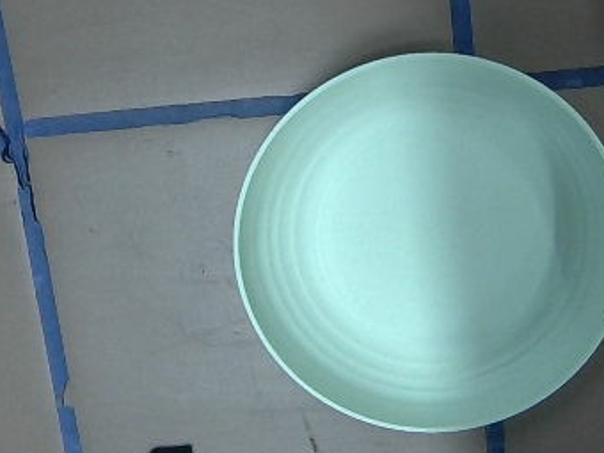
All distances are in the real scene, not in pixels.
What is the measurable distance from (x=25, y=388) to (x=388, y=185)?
9.41 inches

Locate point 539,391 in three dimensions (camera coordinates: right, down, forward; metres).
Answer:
(0.125, 0.088, 0.433)

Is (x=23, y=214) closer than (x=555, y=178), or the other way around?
(x=555, y=178)

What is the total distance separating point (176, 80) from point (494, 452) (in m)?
0.27

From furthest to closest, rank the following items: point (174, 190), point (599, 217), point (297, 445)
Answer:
point (297, 445)
point (174, 190)
point (599, 217)

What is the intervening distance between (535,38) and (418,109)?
0.07 metres

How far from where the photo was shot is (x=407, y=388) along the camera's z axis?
1.486 ft

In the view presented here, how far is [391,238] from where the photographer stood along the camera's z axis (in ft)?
1.44

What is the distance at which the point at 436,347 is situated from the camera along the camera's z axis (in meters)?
0.45

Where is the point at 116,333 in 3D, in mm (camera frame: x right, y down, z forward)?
(-103, 59, 477)

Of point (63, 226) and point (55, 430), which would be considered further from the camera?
point (55, 430)

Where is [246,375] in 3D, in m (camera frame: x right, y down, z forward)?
(-0.031, 0.084, 0.476)

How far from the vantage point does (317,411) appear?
0.48m

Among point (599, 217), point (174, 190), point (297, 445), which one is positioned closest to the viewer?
point (599, 217)

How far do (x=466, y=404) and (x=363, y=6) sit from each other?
21.8 cm

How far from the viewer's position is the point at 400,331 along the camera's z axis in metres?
0.45

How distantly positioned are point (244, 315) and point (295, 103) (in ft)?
0.40

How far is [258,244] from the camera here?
0.43 metres

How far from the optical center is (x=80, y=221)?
46.2 centimetres

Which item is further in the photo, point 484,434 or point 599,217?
point 484,434

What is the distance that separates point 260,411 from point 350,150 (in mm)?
161

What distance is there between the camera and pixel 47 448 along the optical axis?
50.2cm

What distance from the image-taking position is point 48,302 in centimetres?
47.7
